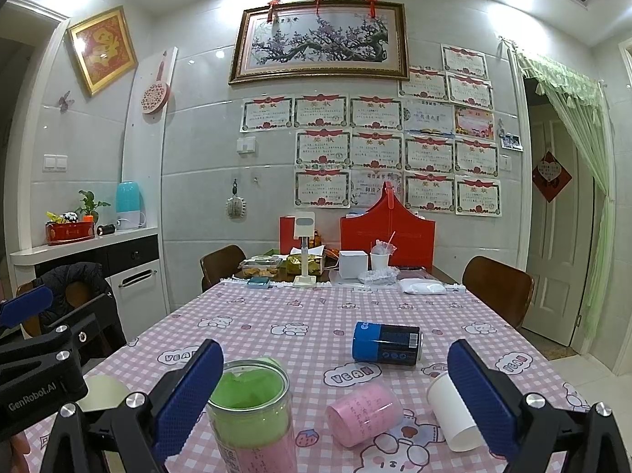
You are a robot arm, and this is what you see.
Which image half, left or right, should the arm drop a lid in so it is on the other side from the white paper cup at 454,417?
A. left
B. right
A
If you counted objects on each side of the photo's vertical midline, which side's count, left or right, would include the white paper cup at 454,417?
A. right
B. left
A
Using a depth slice that isolates whichever of the dark blue can at 386,344 and the white paper cup at 454,417 is nearer, would the slice contain the white paper cup at 454,417?
A. yes
B. no
A
